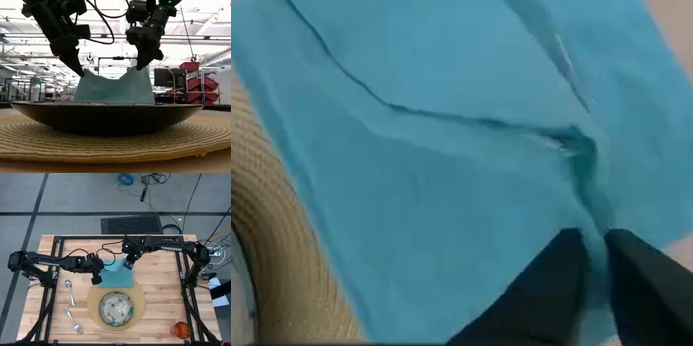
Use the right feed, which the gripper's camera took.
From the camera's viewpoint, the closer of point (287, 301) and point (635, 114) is point (635, 114).
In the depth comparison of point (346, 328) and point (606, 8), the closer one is point (606, 8).
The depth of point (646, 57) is 8.7 inches.
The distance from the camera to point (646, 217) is 8.7 inches.
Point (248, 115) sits 11.4 inches from the camera.
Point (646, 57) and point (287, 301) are 9.5 inches apart.
